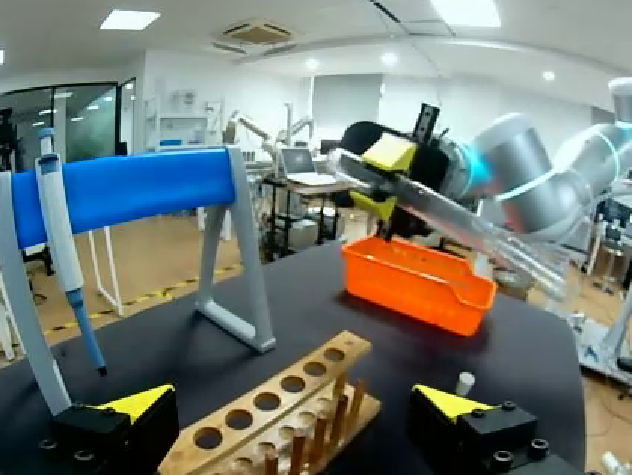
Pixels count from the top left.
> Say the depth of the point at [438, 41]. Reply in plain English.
It's about 3129 mm away.
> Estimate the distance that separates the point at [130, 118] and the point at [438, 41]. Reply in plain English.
Somewhere around 4924 mm.
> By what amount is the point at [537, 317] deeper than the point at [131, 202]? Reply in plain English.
My estimate is 298 mm.
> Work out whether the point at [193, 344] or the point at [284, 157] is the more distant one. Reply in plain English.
My answer is the point at [284, 157].
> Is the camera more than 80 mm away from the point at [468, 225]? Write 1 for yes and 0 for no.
1
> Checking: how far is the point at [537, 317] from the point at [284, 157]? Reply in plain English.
Around 2066 mm.
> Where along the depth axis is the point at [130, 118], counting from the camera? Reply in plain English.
Somewhere near 4689 mm.
